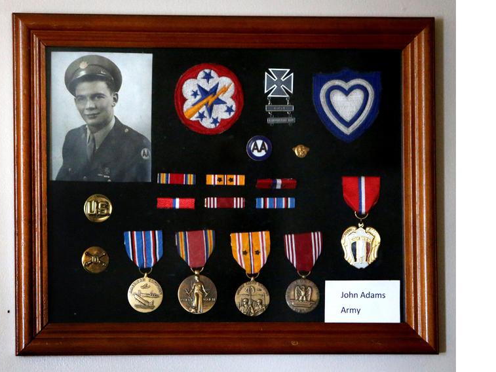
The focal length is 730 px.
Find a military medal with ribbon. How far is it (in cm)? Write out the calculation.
Position in the image: (360, 235)
Endpoints: (360, 268), (362, 175)
Span in the image = √((362 - 360)² + (268 - 175)²) = 93 px
True span ≈ 8.4 cm
Distance = focal length × true span / span in the image = 730 × 8.4 / 93 = 65.9 cm
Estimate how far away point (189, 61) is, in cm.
65.8
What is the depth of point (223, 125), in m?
0.661
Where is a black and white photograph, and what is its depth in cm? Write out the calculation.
Position in the image: (99, 116)
Endpoints: (99, 52), (101, 181)
Span in the image = √((101 - 99)² + (181 - 52)²) = 129 px
True span ≈ 11.5 cm
Distance = focal length × true span / span in the image = 730 × 11.5 / 129 = 65.1 cm
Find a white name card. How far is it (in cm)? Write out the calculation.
Position in the image: (362, 301)
Endpoints: (325, 301), (398, 301)
Span in the image = 398 - 325 = 73 px
True span ≈ 6.6 cm
Distance = focal length × true span / span in the image = 730 × 6.6 / 73 = 66.0 cm
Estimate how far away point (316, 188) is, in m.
0.665
